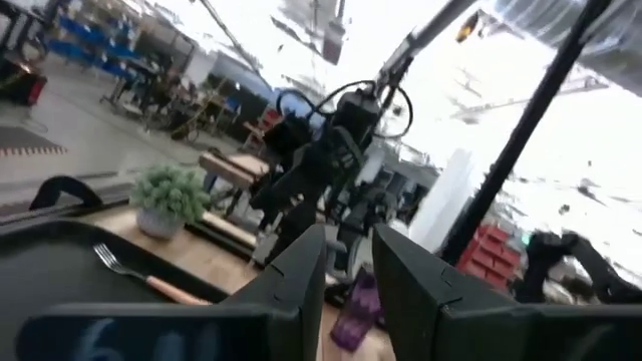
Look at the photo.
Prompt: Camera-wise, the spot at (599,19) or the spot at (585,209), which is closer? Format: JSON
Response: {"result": "spot at (599,19)"}

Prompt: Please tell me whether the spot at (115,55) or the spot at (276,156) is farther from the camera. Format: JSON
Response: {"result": "spot at (115,55)"}

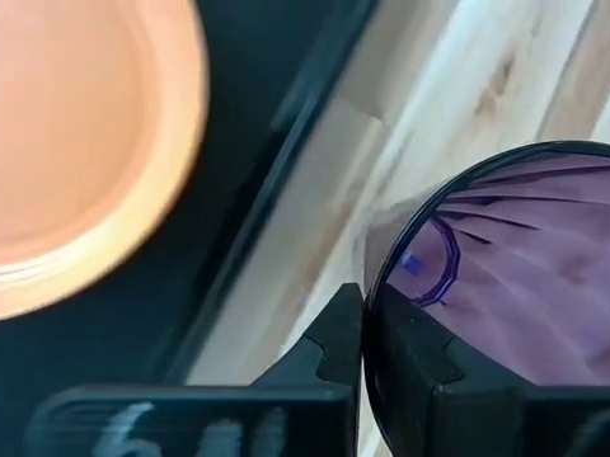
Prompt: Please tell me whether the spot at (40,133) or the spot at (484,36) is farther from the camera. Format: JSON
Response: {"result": "spot at (484,36)"}

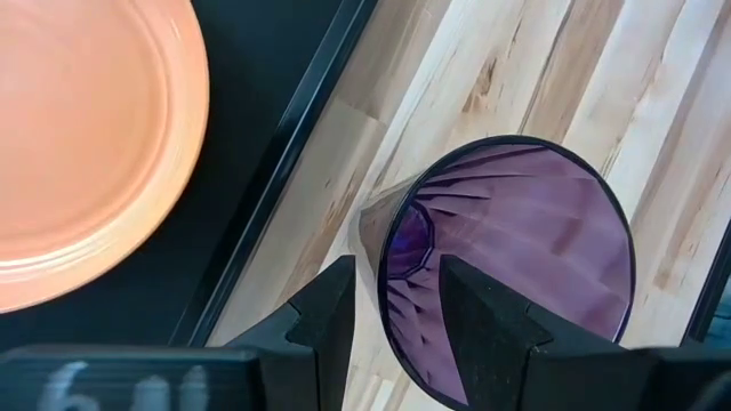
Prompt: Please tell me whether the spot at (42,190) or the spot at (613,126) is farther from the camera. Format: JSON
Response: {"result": "spot at (613,126)"}

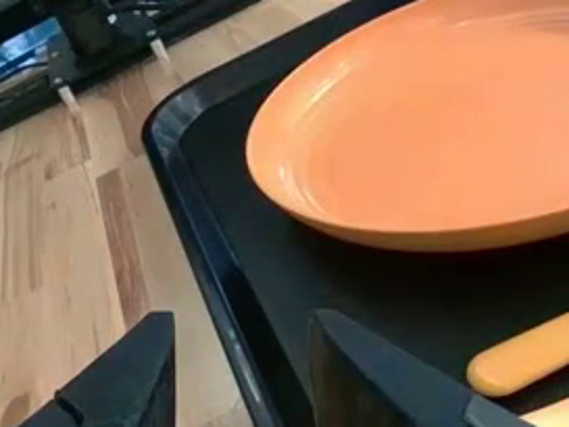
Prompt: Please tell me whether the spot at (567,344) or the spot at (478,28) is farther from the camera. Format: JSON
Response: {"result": "spot at (478,28)"}

